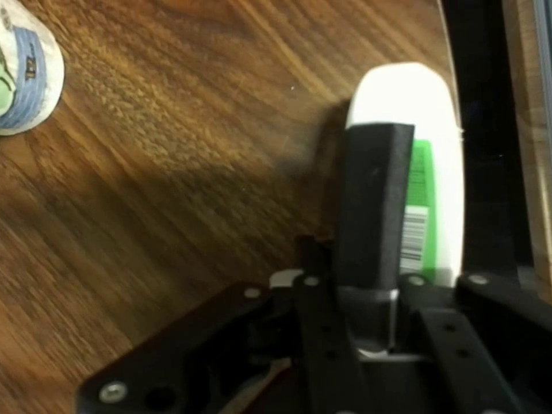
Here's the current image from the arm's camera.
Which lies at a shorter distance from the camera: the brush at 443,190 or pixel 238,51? the brush at 443,190
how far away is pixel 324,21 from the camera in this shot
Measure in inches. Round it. 7 in
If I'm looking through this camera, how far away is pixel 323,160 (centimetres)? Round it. 19 cm
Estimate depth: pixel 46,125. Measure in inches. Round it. 8 in
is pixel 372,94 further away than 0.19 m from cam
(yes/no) no
